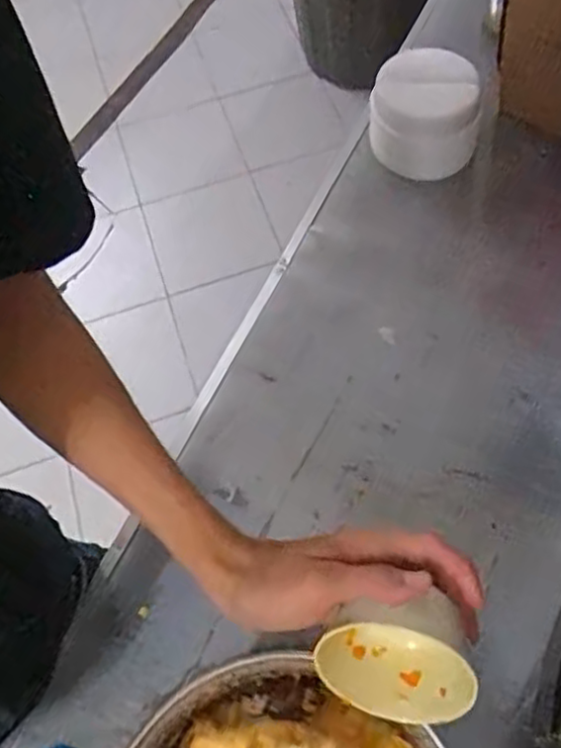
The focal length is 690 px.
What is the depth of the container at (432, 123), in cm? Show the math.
Edge pixels: (424, 48), (424, 181)
True span ≈ 16.3 cm
Span in the image = 181 − 48 = 133 px
Distance from the camera = focal length × true span ÷ span in the image = 690 × 16.3 ÷ 133 = 84.6 cm
